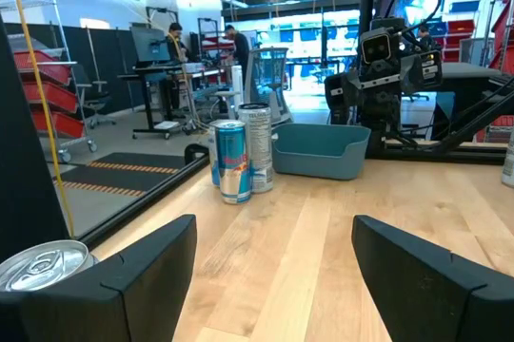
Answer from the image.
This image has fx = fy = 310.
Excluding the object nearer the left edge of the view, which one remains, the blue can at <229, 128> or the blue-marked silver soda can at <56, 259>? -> the blue can
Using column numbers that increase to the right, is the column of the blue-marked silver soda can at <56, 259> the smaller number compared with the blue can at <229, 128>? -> yes
